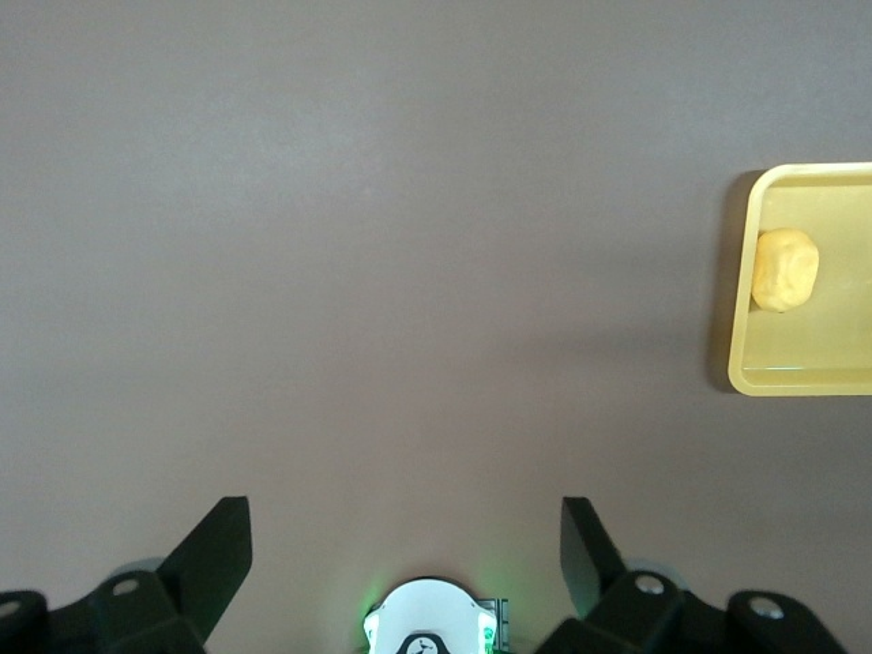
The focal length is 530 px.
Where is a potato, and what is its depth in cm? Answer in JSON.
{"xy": [785, 267], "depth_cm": 56.4}
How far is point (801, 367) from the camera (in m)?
0.633
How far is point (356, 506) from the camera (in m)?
0.699
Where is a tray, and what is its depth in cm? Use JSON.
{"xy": [805, 375], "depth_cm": 63.0}
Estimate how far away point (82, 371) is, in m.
0.671
